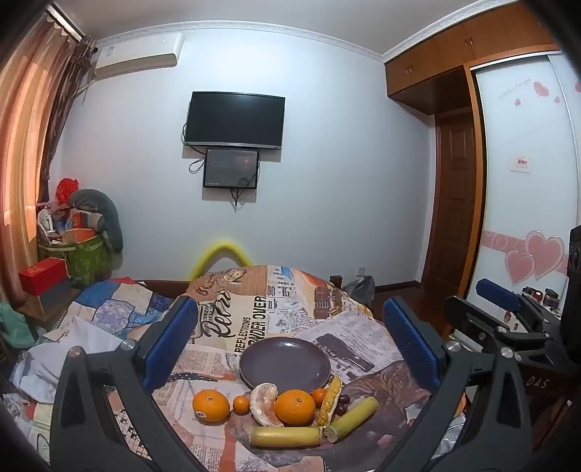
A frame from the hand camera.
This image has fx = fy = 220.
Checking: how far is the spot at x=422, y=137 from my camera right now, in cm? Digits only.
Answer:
203.1
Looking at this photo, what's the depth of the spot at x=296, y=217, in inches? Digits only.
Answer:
71.4
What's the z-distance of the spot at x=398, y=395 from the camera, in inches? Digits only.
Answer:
13.4
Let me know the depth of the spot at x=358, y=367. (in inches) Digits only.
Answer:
16.8
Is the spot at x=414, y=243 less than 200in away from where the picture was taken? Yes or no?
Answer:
Yes.
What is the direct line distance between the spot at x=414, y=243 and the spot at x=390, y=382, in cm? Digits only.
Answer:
221.5
